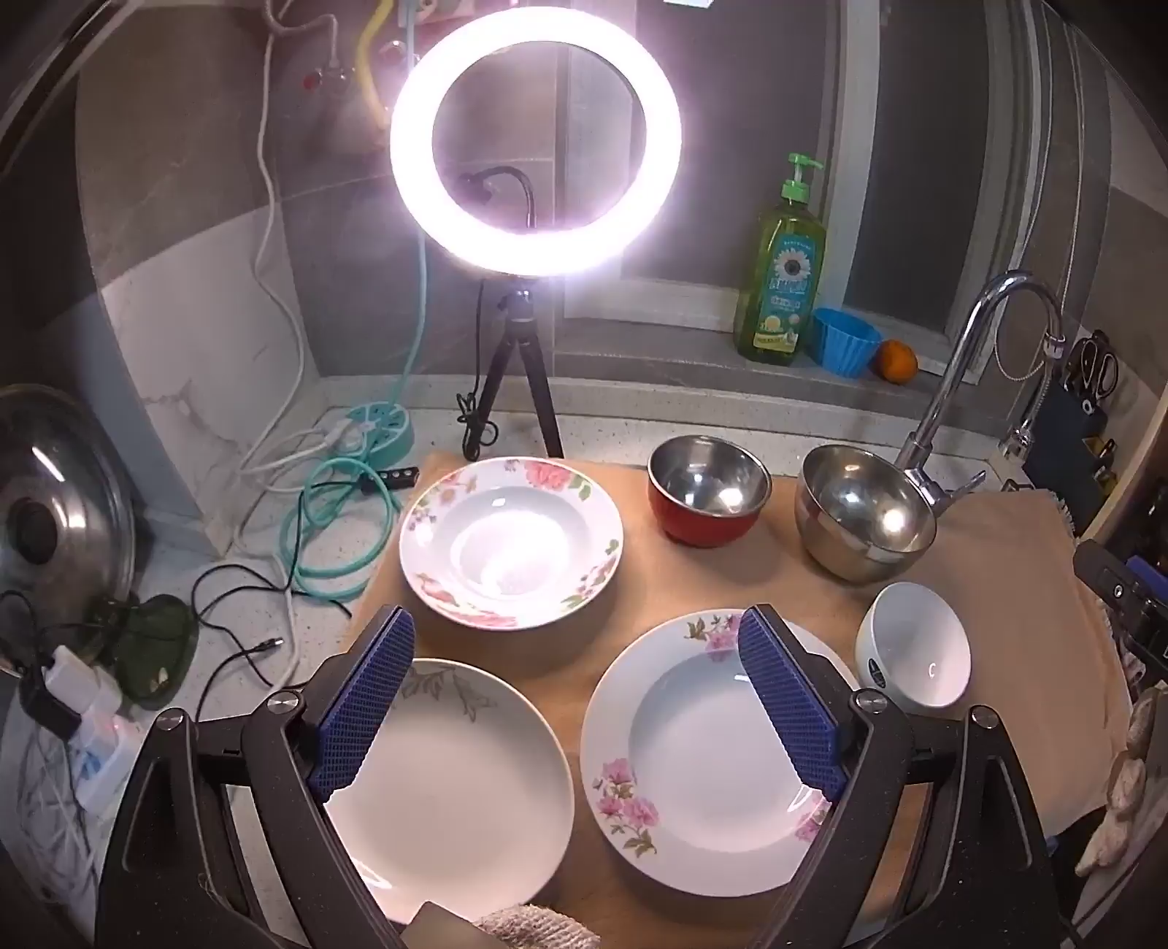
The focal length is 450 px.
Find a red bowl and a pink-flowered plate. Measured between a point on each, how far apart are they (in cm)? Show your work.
Red bowl: at (707, 485), depth ≈ 40.7 cm
Pink-flowered plate: at (512, 542), depth ≈ 37.3 cm
Offset in the image plane ≈ 18.2 cm
Depth offset = 40.7 − 37.3 = 3.4 cm
Distance = √(offset in the image plane² + depth offset²) = √(18.2² + 3.4²) = 18.5 cm
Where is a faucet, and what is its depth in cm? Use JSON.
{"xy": [918, 446], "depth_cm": 39.8}
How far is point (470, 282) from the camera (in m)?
0.485
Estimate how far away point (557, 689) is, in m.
0.284
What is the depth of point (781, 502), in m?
0.422
